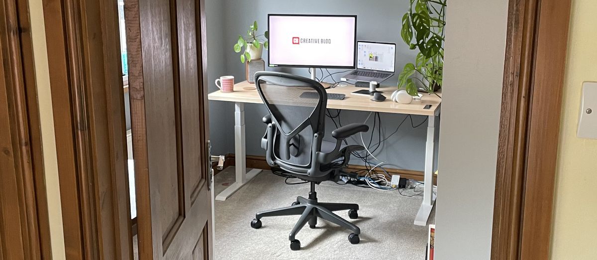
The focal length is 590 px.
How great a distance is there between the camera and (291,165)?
3.26 meters

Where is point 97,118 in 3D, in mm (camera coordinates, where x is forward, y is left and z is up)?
(1205, 409, 23)

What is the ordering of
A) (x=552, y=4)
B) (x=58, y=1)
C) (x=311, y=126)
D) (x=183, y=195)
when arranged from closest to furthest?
(x=552, y=4) < (x=58, y=1) < (x=183, y=195) < (x=311, y=126)

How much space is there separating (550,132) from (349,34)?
2972 millimetres

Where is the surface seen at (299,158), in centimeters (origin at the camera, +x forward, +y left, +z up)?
(323, 0, -16)

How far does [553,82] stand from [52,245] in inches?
41.7

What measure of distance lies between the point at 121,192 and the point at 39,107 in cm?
25

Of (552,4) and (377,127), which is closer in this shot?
(552,4)

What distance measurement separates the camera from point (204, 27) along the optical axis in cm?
171

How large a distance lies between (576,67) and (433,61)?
1.77 m

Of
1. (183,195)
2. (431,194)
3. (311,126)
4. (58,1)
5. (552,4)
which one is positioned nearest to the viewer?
(552,4)

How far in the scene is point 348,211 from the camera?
11.9ft

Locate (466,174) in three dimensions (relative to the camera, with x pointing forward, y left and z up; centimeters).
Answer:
(139, -40, -10)

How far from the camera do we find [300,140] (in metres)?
3.21

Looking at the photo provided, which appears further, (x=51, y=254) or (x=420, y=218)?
(x=420, y=218)

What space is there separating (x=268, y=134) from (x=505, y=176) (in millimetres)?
2316

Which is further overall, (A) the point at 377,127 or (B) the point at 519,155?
(A) the point at 377,127

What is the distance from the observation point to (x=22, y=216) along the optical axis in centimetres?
125

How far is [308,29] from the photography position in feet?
12.9

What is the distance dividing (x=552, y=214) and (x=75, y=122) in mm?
915

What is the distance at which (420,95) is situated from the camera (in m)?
3.72

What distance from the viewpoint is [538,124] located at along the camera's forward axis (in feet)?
3.23

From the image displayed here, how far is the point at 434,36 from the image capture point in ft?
8.80
